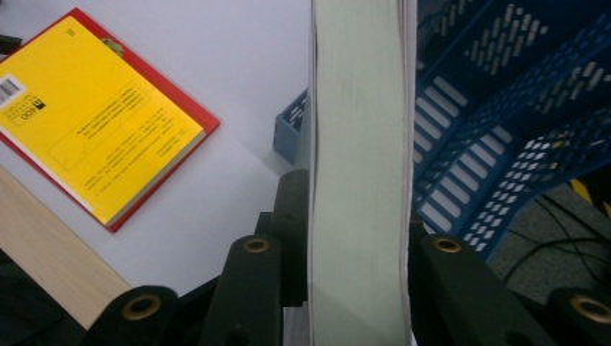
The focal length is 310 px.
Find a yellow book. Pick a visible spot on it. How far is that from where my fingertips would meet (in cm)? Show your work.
Where the fingertips would meet: at (329, 191), depth ≈ 11.2 cm
Yellow book: at (92, 121), depth ≈ 34.7 cm
Ahead = object depth - fingertip depth = 34.7 - 11.2 = 23.5 cm
Right of the fingertips ≈ -24.5 cm
Down from the fingertips ≈ -6.4 cm
Straight-line distance = √(ahead² + right² + down²) = √(23.5² + (-24.5)² + (-6.4)²) = 34.5 cm
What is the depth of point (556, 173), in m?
0.31
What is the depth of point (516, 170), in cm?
38.8
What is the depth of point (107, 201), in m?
0.33
